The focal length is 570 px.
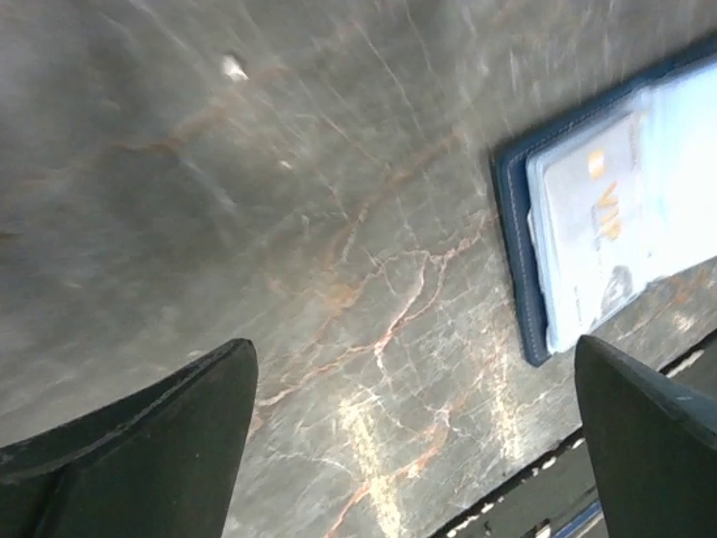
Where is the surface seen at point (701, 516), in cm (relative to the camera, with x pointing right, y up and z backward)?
(5.0, -3.6, -7.6)

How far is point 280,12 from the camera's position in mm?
155

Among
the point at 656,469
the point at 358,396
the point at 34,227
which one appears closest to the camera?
the point at 656,469

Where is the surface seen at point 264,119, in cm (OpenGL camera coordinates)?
(-2.6, 4.2, -16.2)

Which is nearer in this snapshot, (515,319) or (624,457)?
(624,457)

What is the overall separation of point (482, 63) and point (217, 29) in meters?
0.087

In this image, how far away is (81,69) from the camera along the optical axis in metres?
0.140

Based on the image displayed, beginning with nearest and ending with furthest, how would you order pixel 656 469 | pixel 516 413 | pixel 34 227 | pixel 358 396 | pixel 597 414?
1. pixel 656 469
2. pixel 597 414
3. pixel 34 227
4. pixel 358 396
5. pixel 516 413

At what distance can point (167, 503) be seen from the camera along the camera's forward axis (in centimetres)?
10.0

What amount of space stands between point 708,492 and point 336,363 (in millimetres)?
138

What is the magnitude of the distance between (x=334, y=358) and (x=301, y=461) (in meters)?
0.041

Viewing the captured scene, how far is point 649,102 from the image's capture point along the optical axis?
0.217 metres

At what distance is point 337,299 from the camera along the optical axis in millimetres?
192

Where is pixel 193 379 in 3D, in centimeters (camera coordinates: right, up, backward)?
(-3.2, -2.2, -11.5)

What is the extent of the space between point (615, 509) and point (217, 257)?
12.2 cm

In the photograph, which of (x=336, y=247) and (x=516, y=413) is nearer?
(x=336, y=247)

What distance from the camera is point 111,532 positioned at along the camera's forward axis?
8.3cm

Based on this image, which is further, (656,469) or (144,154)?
(144,154)

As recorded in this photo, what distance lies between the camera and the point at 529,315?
23.2 centimetres

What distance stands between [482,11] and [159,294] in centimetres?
13.3

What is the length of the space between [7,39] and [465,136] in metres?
0.129

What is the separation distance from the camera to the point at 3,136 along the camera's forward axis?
0.138 m

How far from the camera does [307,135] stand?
0.169 m
